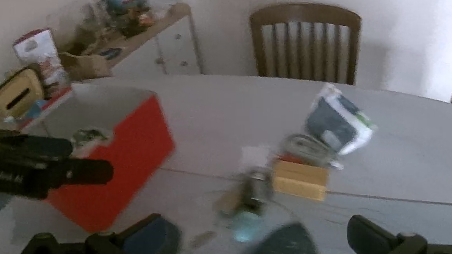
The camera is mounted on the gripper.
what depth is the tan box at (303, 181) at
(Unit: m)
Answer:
Looking through the camera, the tan box at (303, 181) is about 0.342 m away.
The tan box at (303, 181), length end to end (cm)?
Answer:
The length of the tan box at (303, 181) is about 6.7 cm.
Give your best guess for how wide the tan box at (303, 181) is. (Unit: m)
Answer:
The estimated width of the tan box at (303, 181) is 0.041 m.
